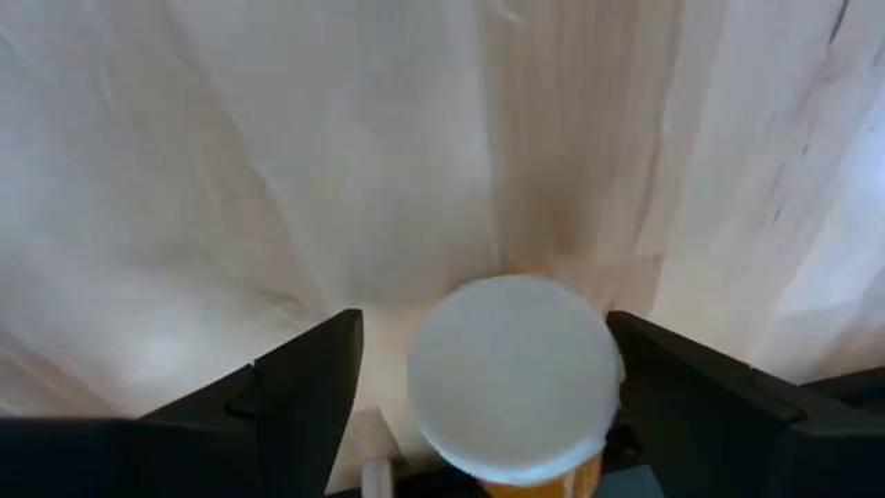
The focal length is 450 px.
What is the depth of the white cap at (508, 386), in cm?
8.6
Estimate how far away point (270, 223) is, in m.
0.092
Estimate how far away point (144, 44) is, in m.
0.067
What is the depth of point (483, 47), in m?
0.075
